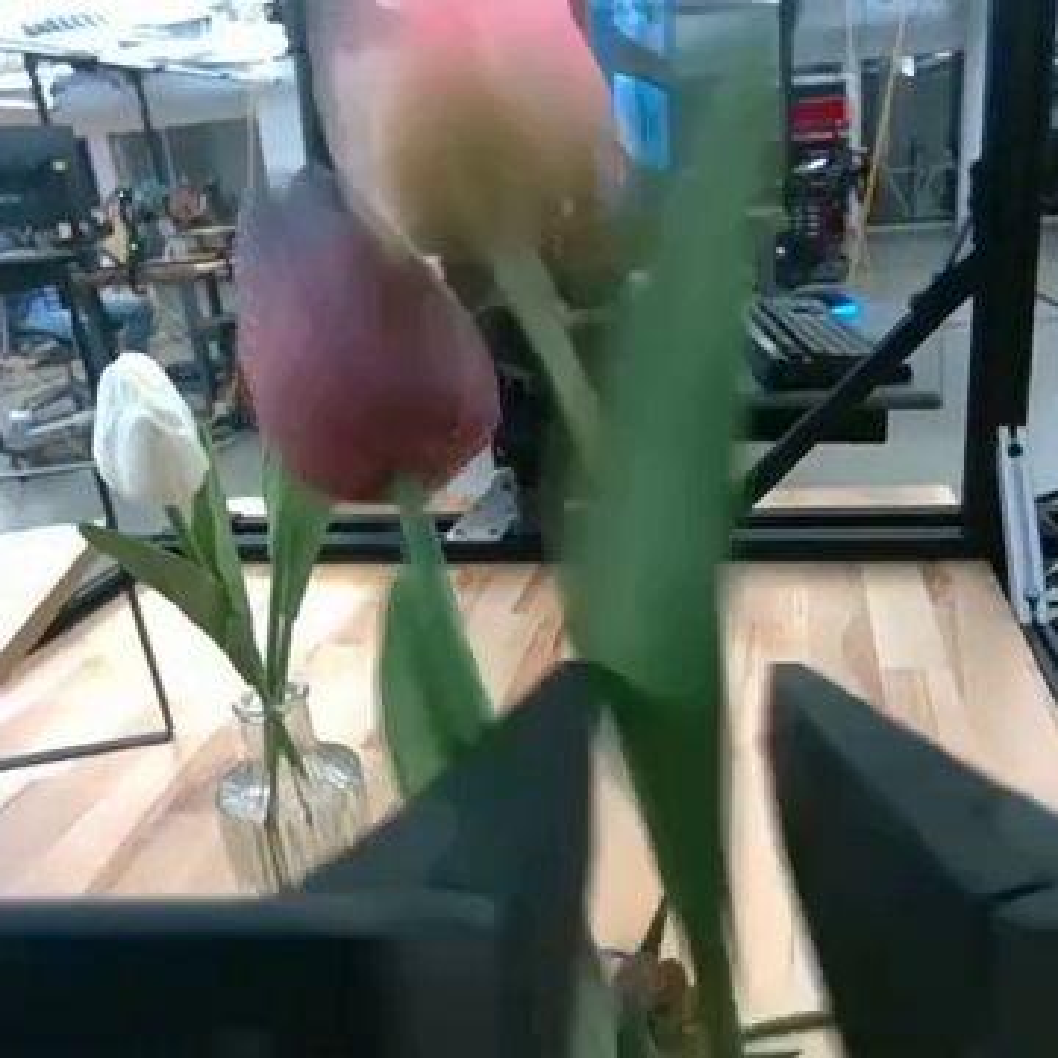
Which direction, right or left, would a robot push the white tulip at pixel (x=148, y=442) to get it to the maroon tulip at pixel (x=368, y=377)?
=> right
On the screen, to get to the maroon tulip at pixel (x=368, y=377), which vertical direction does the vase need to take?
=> up
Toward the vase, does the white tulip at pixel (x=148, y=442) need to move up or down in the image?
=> down
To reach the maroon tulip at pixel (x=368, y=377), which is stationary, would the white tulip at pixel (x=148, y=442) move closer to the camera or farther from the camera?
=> closer
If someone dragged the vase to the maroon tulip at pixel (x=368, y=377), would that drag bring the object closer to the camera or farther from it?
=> closer
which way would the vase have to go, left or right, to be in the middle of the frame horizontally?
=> right
